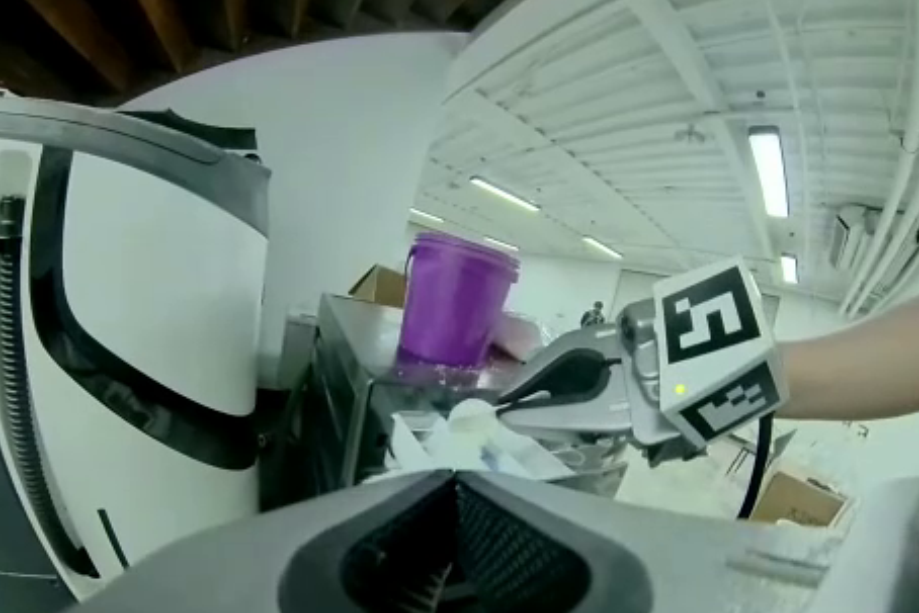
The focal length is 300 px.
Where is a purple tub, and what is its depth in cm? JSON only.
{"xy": [456, 302], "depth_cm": 40.0}
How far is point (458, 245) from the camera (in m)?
0.38
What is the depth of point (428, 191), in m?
4.78
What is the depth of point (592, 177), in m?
3.06
